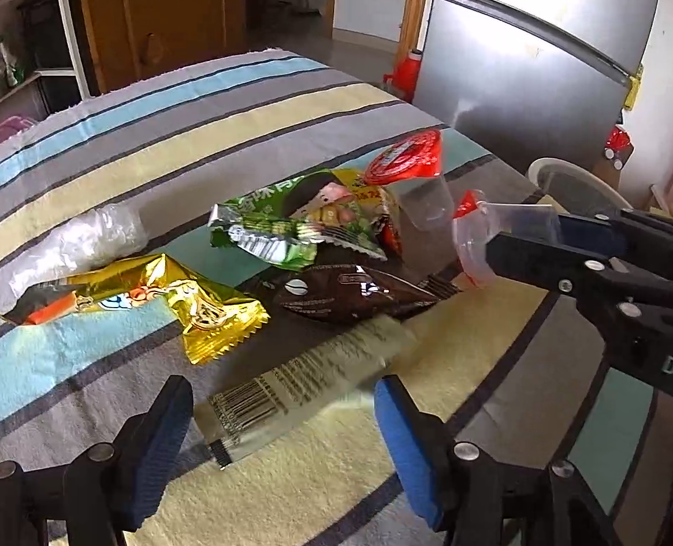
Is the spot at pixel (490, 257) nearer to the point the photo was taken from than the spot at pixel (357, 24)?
Yes.

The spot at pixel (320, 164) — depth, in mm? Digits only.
224

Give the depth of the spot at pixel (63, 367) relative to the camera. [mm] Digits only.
115

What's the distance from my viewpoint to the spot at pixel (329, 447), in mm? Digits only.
117

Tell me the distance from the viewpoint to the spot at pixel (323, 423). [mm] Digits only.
123

